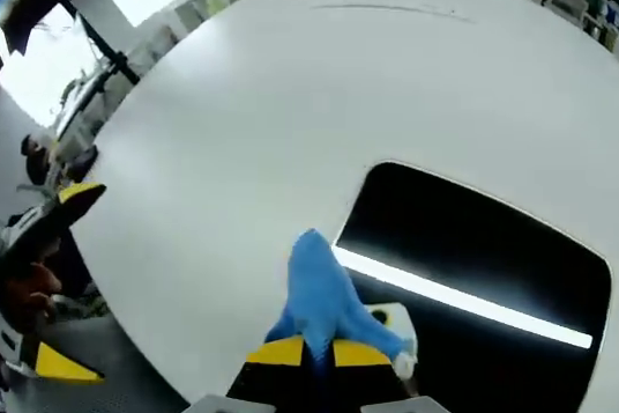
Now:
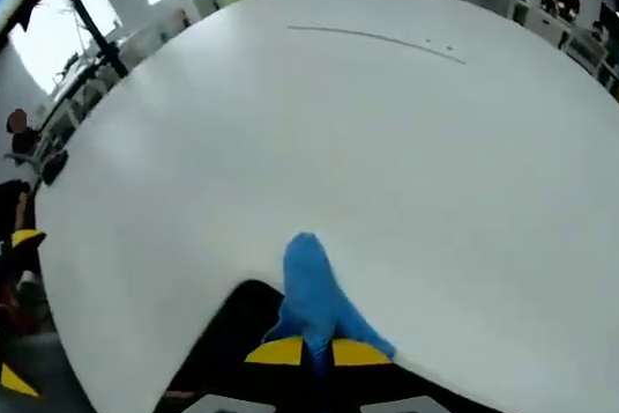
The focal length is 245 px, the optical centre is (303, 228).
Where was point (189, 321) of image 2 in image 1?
[323, 221]
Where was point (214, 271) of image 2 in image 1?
[338, 170]
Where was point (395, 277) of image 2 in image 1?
[487, 152]
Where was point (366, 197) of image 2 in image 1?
[445, 104]
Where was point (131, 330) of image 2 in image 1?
[237, 261]
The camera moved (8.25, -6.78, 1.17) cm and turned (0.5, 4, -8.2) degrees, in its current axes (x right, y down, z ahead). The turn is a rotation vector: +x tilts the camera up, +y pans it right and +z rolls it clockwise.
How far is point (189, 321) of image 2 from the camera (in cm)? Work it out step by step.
Same point in image 1: (323, 221)
Lens distortion: too large to triangulate
Depth ≈ 15.1 cm
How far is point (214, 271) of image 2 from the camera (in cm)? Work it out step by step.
Same point in image 1: (338, 170)
Lens distortion: too large to triangulate
Depth ≈ 16.3 cm
